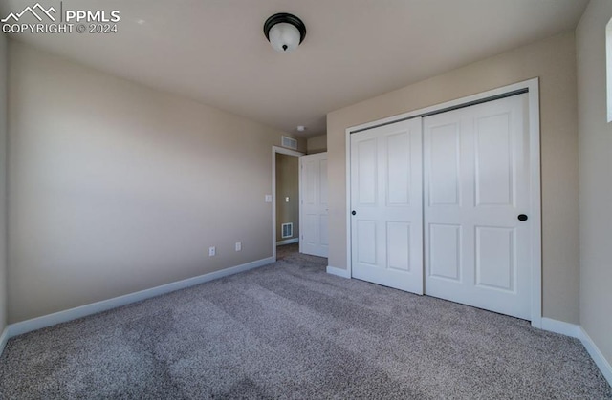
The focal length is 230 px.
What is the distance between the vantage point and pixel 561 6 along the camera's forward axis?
155 centimetres

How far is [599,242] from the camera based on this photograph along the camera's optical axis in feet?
4.78

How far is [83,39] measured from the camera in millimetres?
1843

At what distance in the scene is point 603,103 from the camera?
4.57 ft

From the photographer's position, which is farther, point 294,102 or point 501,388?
point 294,102

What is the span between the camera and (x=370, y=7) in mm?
1557

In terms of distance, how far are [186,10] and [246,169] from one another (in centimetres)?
222

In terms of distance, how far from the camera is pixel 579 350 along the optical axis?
1.58 meters

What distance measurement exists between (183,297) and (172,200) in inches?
45.4

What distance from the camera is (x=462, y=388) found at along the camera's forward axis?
128 centimetres

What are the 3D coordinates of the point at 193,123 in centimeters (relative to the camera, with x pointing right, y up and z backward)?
(-149, 101, -298)

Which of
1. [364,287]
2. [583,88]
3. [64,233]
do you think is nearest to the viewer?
[583,88]

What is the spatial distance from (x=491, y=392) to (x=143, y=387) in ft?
6.47

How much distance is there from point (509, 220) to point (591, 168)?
66 centimetres

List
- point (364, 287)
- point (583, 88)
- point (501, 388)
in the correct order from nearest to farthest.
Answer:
point (501, 388), point (583, 88), point (364, 287)

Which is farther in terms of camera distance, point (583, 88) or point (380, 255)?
point (380, 255)

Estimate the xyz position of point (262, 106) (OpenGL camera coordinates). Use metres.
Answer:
(-0.61, 1.31, -3.15)

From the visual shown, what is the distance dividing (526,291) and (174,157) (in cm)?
389

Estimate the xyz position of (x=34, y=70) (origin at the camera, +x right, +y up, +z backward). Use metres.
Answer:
(-2.32, 1.11, -1.93)

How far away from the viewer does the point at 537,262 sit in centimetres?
187

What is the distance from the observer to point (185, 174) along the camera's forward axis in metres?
2.90

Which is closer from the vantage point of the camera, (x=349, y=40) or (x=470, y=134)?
(x=349, y=40)

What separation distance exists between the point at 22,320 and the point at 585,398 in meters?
3.91
